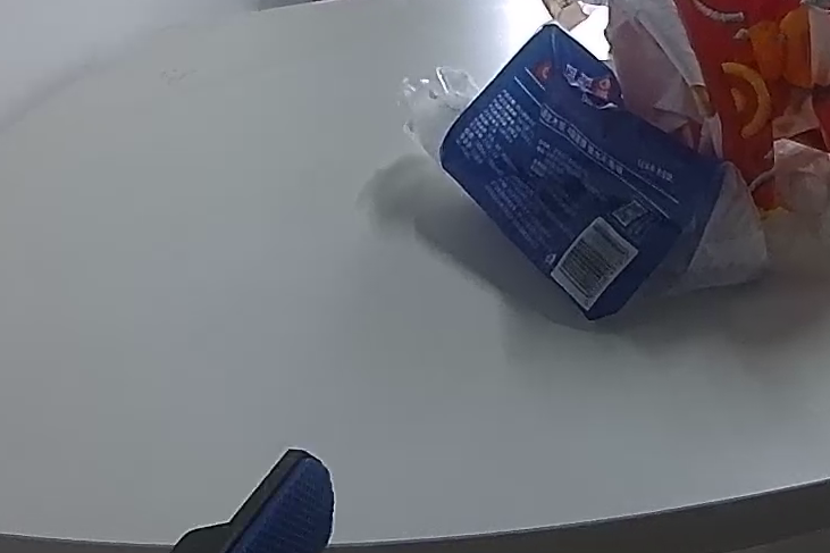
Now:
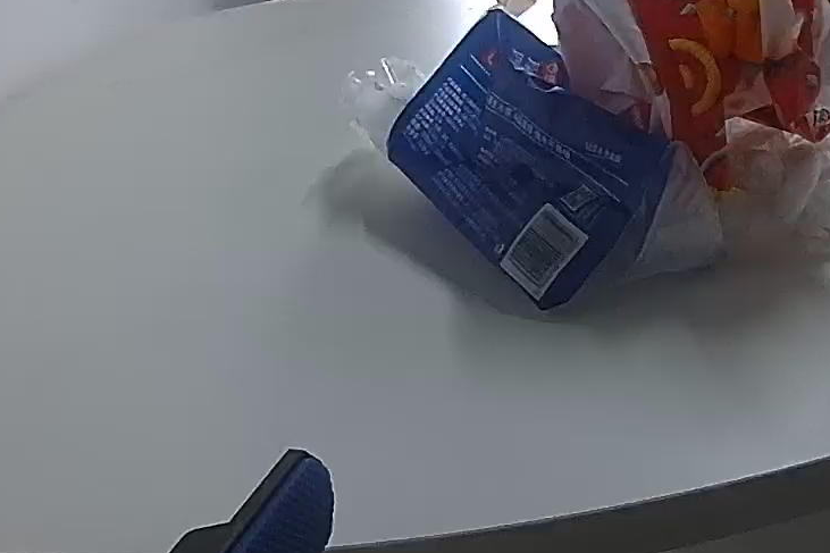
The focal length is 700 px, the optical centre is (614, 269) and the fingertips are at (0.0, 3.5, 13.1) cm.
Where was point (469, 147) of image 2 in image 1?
[522, 158]
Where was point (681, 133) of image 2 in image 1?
[732, 154]
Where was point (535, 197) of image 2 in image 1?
[586, 210]
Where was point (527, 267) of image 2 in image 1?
[577, 278]
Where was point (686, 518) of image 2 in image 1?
[707, 527]
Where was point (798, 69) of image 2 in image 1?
out of view
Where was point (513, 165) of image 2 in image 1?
[565, 177]
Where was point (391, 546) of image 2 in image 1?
[405, 545]
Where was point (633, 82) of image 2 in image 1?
[685, 102]
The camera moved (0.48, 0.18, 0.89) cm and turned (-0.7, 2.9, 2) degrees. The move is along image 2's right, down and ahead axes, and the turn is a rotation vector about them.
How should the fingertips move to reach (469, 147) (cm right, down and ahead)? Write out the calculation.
Same point in image 1: (522, 158)
Lens distortion: too large to triangulate
Depth ~ 31.4 cm
Right of the camera ~ -6.7 cm
Down from the camera ~ -5.6 cm
From the fingertips = (right, down, depth) - fingertips = (-6.7, -5.6, 31.4) - (0.0, 3.5, 13.1) = (-6.7, -9.1, 18.3) cm
Would closing now pinch that exact spot? no
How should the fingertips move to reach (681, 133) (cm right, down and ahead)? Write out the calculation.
Same point in image 1: (732, 154)
Lens distortion: small
With the camera's turn undone = (732, 154) rotated by (0.7, -2.9, -2) degrees = (692, 143)
Shift in x = 692 - 681 = 11 px
Pixels from centre = 692 - 614 = 78 px
Depth = (focal length * move right - pixels from centre * move ahead) / shift = (700 * 0.48 - 78 * 0.89) / 11 = (336 - 69.42) / 11 = 266.58 / 11 = 24.2 cm
Right of the camera = (x - centre x) * depth / focal length = (681 - 614) * 24.2 / 700 = 2.3 cm
Down from the camera = (y - centre y) * depth / focal length = (133 - 269) * 24.2 / 700 = -4.7 cm
From the fingertips = (right, down, depth) - fingertips = (2.3, -4.7, 24.2) - (0.0, 3.5, 13.1) = (2.3, -8.2, 11.1) cm
Would closing now pinch that exact spot? no
